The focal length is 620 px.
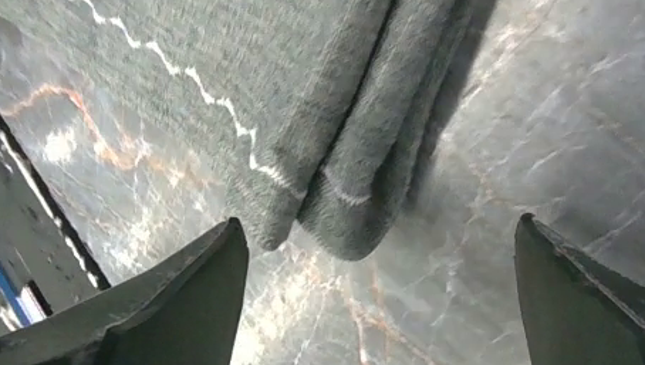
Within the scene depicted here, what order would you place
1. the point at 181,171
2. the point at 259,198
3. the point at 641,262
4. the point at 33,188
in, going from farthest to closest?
1. the point at 33,188
2. the point at 181,171
3. the point at 259,198
4. the point at 641,262

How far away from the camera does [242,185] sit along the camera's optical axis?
0.209 m

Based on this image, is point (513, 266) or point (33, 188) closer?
point (513, 266)

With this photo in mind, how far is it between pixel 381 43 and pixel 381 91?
1.3 cm

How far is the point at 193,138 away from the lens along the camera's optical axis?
22.9 centimetres

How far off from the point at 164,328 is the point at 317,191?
8.2 centimetres

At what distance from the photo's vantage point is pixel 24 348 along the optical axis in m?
0.079

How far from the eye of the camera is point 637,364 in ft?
0.244

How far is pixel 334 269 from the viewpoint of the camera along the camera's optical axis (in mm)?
198

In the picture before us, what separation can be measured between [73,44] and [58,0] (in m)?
0.020

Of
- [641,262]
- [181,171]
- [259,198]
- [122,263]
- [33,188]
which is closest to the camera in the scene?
[641,262]

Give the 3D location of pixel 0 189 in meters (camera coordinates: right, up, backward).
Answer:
(-0.156, -0.003, -0.317)

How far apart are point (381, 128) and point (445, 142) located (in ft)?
0.063

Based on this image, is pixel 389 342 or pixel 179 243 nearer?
pixel 389 342

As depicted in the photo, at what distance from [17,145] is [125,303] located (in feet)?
0.786

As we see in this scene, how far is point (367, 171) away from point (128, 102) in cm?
12.3

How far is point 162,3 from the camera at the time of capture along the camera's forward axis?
0.750ft

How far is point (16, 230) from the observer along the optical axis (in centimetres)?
31.3

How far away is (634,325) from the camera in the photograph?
80mm

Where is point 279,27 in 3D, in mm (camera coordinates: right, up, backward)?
(-13, 49, -197)

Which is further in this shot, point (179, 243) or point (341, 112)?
point (179, 243)

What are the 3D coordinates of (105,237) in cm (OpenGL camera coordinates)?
(-9.1, -2.3, -27.1)

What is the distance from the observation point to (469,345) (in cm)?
17.3
